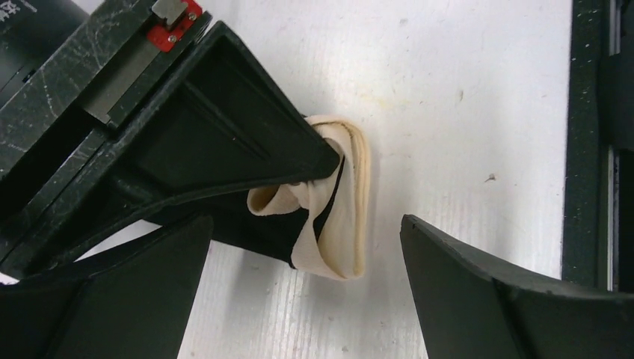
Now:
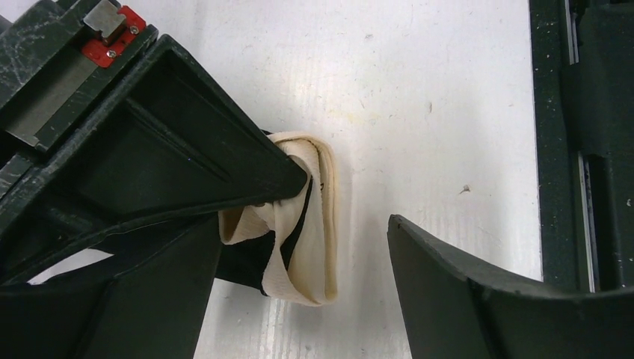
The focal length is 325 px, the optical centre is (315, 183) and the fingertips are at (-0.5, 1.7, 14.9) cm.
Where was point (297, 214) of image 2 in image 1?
[328, 194]
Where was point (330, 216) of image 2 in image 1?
[360, 198]
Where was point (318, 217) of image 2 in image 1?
[349, 198]
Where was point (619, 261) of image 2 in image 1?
out of view
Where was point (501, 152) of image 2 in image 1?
[529, 143]
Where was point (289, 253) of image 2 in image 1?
[319, 231]
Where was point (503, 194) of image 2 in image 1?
[528, 184]
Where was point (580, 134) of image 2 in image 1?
[613, 127]
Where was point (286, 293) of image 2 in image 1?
[315, 267]
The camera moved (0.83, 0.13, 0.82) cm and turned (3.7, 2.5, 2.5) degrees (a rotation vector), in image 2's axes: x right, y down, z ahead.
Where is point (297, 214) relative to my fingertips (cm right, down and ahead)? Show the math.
Same point in image 1: (328, 194)
Lens distortion: small
Without the rotation = (328, 194) rotated by (-3.7, -2.5, -2.5) degrees = (315, 215)
Shift in x = 315 - 297 = 18 px
Pixels from centre = 315 - 315 = 0 px
Depth = (focal length * move right - pixels from centre * move ahead) / shift = (325 * 0.83 - 0 * 0.82) / 18 = (269.75 - 0) / 18 = 269.75 / 18 = 15.0 cm
Right of the camera = (x - centre x) * depth / focal length = (297 - 315) * 15.0 / 325 = -0.8 cm
Down from the camera = (y - centre y) * depth / focal length = (214 - 183) * 15.0 / 325 = 1.4 cm
Offset = (right, down, depth) - fingertips = (-0.8, 1.4, 15.0) - (-0.5, 1.7, 14.9) = (-0.3, -0.3, 0.1) cm
Would closing now pinch that exact spot? yes
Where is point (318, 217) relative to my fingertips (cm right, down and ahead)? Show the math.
Same point in image 1: (349, 198)
Lens distortion: small
Without the rotation = (349, 198) rotated by (-3.7, -2.5, -2.5) degrees = (336, 218)
Shift in x = 336 - 318 = 18 px
Pixels from centre = 336 - 315 = 21 px
Depth = (focal length * move right - pixels from centre * move ahead) / shift = (325 * 0.83 - 21 * 0.82) / 18 = (269.75 - 17.22) / 18 = 252.53 / 18 = 14.0 cm
Right of the camera = (x - centre x) * depth / focal length = (318 - 315) * 14.0 / 325 = 0.1 cm
Down from the camera = (y - centre y) * depth / focal length = (217 - 183) * 14.0 / 325 = 1.5 cm
Offset = (right, down, depth) - fingertips = (0.1, 1.5, 14.0) - (-0.5, 1.7, 14.9) = (0.6, -0.2, -0.9) cm
Would closing now pinch that exact spot? yes
